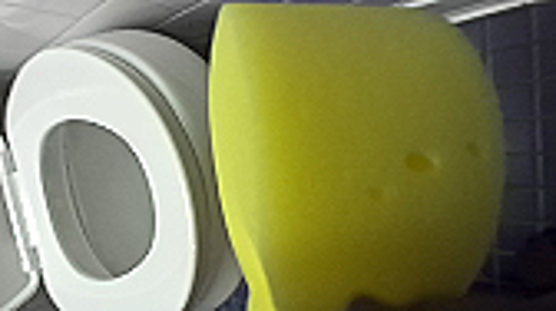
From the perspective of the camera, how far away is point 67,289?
0.40 m

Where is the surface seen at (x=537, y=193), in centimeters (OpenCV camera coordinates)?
(39.7, 5.2, 42.5)

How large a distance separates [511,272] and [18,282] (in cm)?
79.4

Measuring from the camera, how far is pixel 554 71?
0.40 meters

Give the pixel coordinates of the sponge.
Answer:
(355,157)

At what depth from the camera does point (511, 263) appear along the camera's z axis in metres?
0.46

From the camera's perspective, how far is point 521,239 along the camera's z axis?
44.5cm

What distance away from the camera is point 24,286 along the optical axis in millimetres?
465

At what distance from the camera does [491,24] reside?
0.43 m

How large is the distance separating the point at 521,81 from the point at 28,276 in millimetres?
828

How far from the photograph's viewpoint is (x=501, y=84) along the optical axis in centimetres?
43.8

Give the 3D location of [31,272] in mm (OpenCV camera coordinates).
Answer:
(-388, 187, 466)

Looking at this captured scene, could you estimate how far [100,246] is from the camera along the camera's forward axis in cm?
45.3

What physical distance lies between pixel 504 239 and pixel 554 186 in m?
0.10
